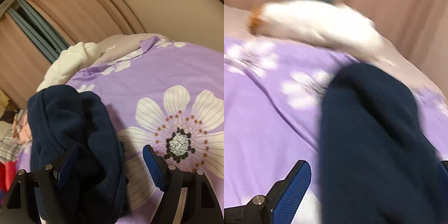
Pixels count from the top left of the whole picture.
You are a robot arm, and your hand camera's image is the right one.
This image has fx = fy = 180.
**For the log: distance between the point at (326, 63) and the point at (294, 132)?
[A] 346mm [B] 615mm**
A

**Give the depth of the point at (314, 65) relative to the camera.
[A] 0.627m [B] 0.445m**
A

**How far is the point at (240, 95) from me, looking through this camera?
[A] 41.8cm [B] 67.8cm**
A

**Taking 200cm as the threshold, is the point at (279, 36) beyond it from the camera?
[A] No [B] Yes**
A

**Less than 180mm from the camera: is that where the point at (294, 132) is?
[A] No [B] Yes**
A

